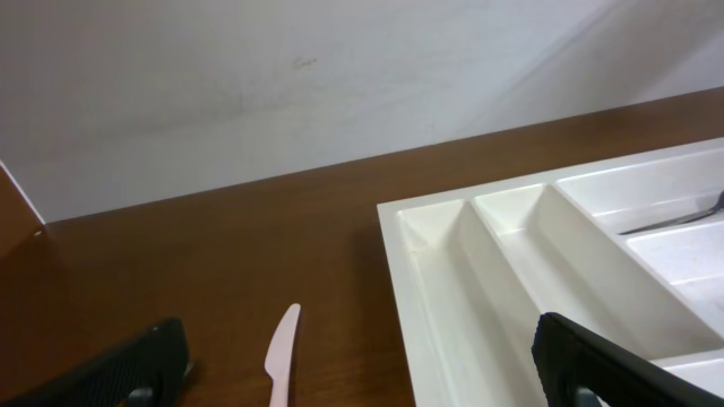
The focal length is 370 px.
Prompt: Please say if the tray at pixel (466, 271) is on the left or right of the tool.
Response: It's right for the tray at pixel (466, 271).

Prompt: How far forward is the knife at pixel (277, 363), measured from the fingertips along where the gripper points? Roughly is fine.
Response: Still 14 cm.

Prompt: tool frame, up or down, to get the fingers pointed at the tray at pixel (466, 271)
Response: To aim directly at the tray at pixel (466, 271), the end effector must shift, in its own frame, down.

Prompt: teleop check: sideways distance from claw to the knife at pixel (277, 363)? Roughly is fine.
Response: Roughly 7 cm to the left for the knife at pixel (277, 363).

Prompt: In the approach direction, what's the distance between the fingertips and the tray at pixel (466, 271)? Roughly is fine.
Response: Approx. 21 cm.

